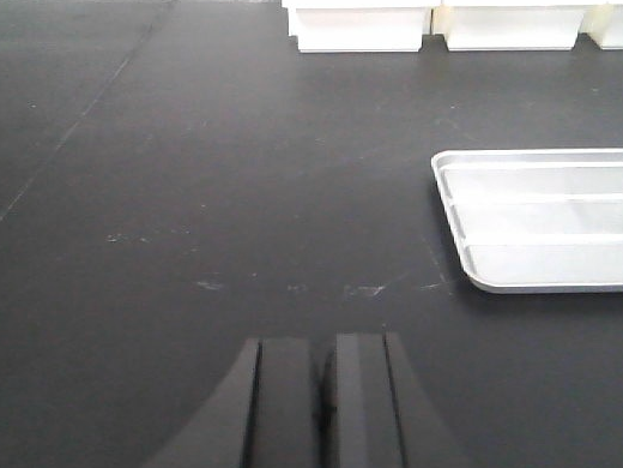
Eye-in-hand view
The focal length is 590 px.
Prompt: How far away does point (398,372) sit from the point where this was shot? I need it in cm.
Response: about 10 cm

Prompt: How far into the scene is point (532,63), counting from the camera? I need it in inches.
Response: about 23 in

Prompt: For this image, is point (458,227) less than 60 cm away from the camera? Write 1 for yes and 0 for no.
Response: 1

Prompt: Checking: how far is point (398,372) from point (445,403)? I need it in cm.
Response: about 18 cm

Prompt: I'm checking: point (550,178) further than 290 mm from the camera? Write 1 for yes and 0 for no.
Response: 1

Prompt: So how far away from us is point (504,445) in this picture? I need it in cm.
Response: about 25 cm

